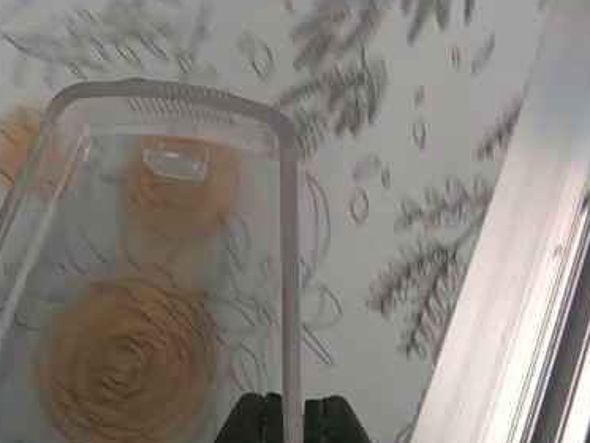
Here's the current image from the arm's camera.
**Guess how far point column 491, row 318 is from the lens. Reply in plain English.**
Roughly 0.141m from the viewpoint.

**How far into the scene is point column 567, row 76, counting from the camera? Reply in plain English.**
Somewhere near 0.151m.

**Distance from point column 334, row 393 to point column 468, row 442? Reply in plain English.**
About 0.027m.

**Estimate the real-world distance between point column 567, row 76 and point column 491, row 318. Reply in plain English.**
Roughly 0.057m in a straight line.

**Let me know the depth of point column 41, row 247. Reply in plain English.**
The camera is 0.154m from point column 41, row 247.

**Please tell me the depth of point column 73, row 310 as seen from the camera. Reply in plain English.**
About 0.150m.

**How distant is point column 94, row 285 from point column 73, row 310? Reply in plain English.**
Estimated: 0.007m.

